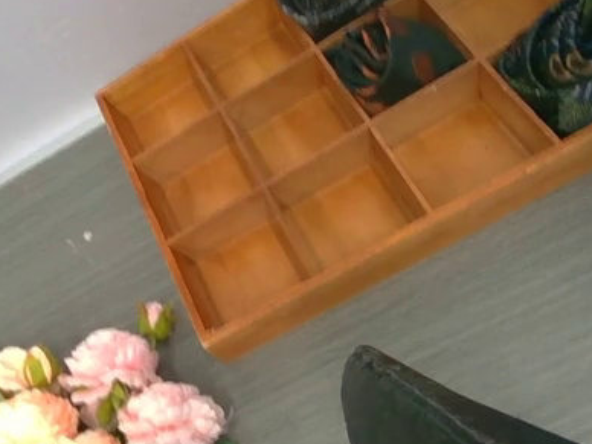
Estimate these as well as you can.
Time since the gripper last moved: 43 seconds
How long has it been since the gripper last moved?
It has been 43 seconds since the gripper last moved.
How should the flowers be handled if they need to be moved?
Hold them gently by the stems or base so the petals aren't crushed.
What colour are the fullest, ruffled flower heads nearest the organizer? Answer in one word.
Pink
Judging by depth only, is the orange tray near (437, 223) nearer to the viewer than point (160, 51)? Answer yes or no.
Yes.
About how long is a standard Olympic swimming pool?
A standard Olympic swimming pool is 50 metres long.
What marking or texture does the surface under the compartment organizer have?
Faint streaks like wood grain
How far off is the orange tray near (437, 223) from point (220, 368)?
About 18.1 cm.
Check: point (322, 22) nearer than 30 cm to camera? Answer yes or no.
No.
